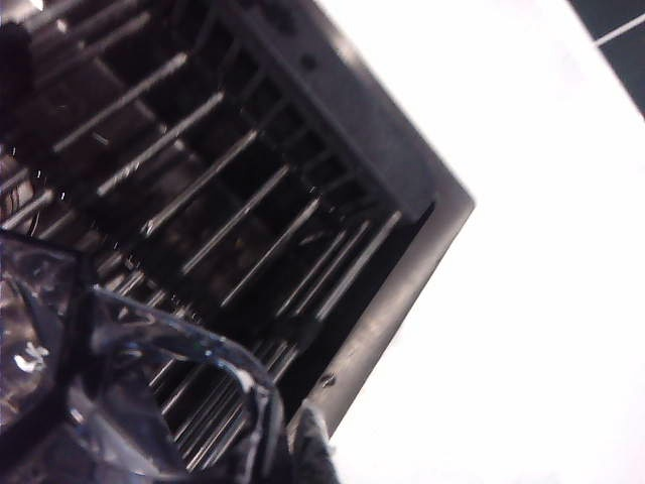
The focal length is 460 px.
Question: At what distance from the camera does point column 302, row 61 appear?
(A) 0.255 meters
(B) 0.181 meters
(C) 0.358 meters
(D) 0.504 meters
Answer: (A) 0.255 meters

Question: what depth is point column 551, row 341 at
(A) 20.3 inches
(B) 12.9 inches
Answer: (B) 12.9 inches

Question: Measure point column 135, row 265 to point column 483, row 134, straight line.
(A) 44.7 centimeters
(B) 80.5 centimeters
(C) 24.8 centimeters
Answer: (C) 24.8 centimeters

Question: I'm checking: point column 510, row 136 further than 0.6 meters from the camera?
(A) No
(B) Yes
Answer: (A) No

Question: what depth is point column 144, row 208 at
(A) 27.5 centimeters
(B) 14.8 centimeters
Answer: (A) 27.5 centimeters

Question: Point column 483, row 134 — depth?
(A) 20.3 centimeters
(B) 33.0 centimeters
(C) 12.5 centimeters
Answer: (B) 33.0 centimeters

